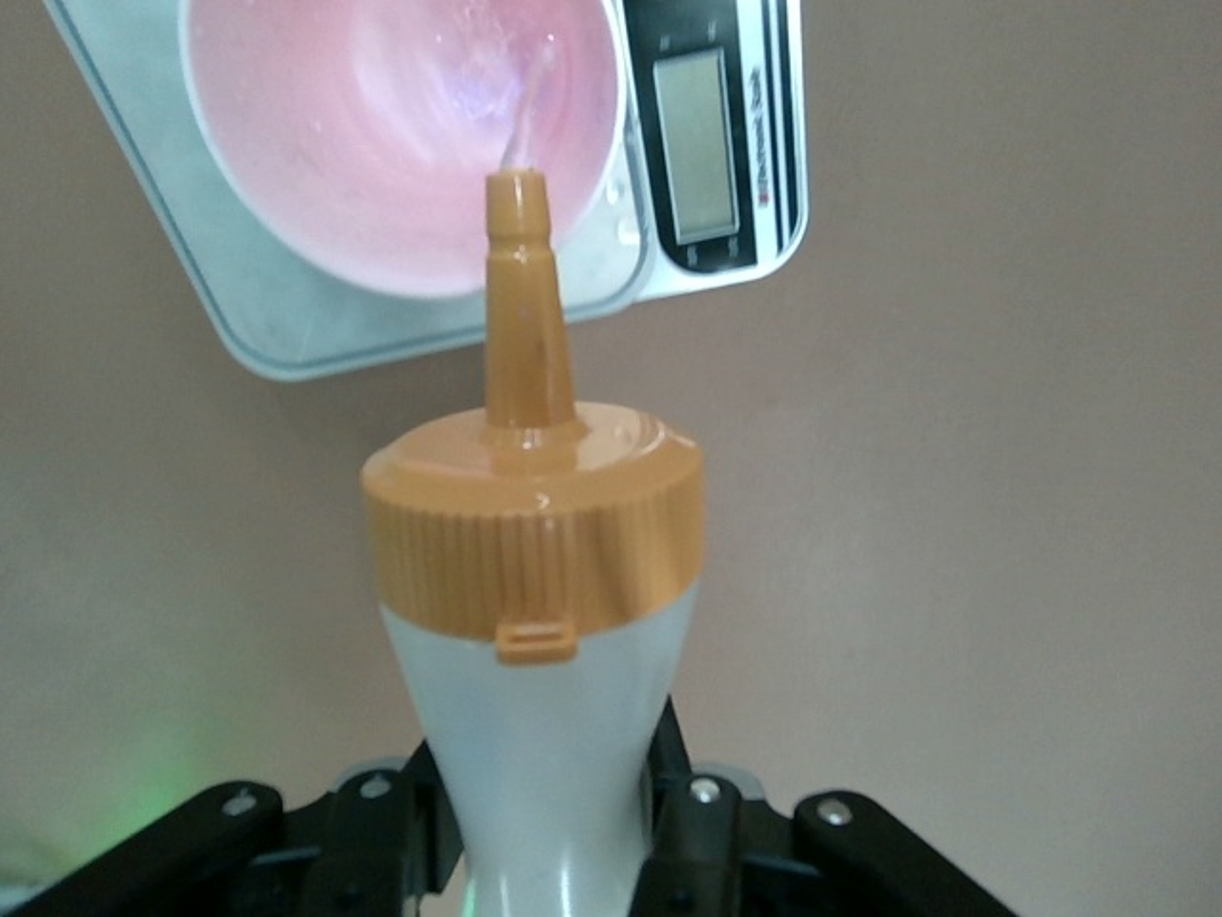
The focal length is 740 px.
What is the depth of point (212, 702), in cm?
38.9
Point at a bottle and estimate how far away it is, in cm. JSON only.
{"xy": [537, 520], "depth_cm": 10.2}
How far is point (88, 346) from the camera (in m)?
0.278
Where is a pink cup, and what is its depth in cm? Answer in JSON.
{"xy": [354, 119], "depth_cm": 18.4}
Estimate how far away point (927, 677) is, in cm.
41.7
